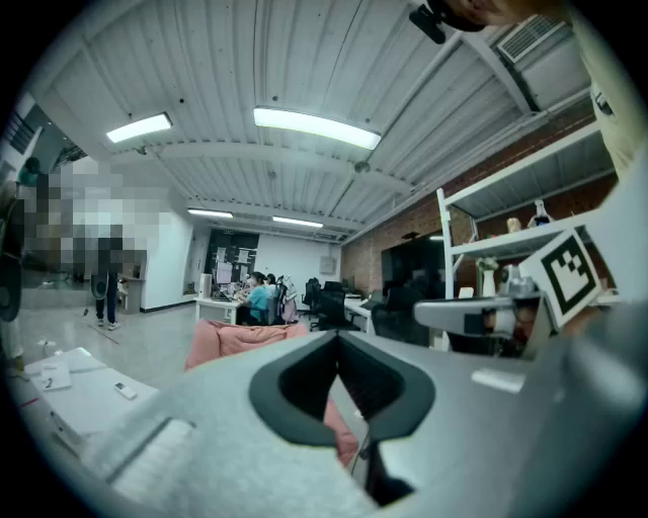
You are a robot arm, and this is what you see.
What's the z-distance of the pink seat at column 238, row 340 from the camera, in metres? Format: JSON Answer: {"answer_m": 0.680}
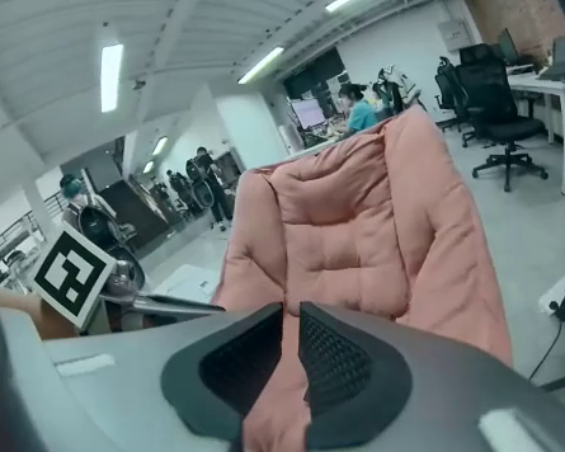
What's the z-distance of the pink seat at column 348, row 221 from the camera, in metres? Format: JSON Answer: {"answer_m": 0.542}
